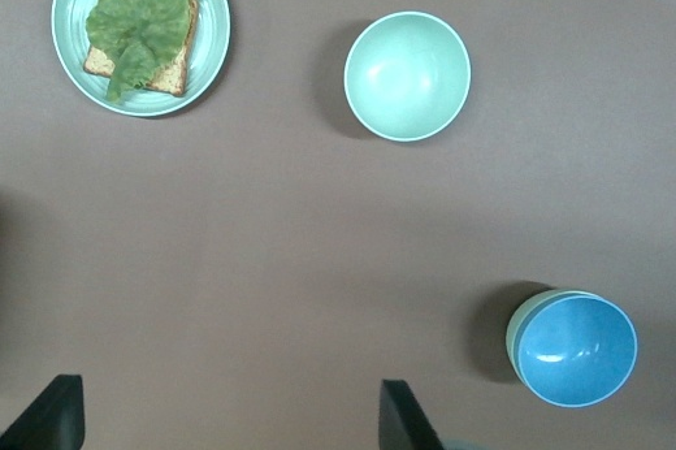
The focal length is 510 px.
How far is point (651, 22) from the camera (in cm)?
57.4
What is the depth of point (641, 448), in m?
0.654
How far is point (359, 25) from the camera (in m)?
0.578
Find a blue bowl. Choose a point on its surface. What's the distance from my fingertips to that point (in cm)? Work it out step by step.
Where the fingertips would meet: pixel (232, 406), depth ≈ 16.4 cm
Blue bowl: pixel (573, 344), depth ≈ 60.9 cm
Ahead = object depth - fingertip depth = 60.9 - 16.4 = 44.5 cm
Right of the fingertips ≈ 38.8 cm
Down from the fingertips ≈ 9.3 cm
Total distance = √(ahead² + right² + down²) = √(44.5² + 38.8² + 9.3²) = 59.8 cm
